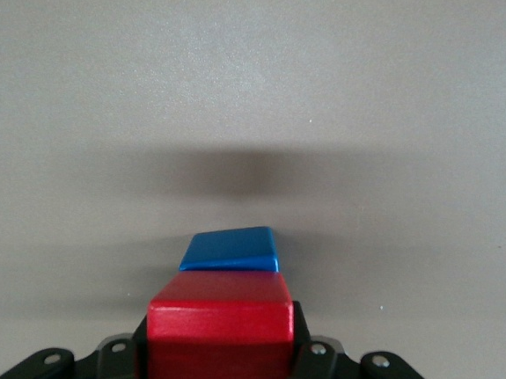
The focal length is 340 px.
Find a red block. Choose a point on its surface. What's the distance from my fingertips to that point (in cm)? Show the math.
Where the fingertips would meet: at (229, 318), depth ≈ 16.4 cm
Red block: at (221, 324), depth ≈ 11.9 cm
Ahead = object depth − fingertip depth = 11.9 − 16.4 = -4.5 cm
Right of the fingertips ≈ 0.0 cm
Down from the fingertips ≈ -1.4 cm
Distance = √(ahead² + right² + down²) = √((-4.5)² + 0.0² + (-1.4)²) = 4.7 cm
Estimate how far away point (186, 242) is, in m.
0.213
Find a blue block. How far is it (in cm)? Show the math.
Pixel: (246, 250)
Edge pixels: (188, 248), (276, 249)
Apparent size = √((276 − 188)² + (249 − 248)²) = 88 px
True size ≈ 4.8 cm
Depth = focal length × true size / apparent size = 340 × 4.8 / 88 = 18.5 cm
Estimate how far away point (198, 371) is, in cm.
11.8
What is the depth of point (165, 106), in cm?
19.6
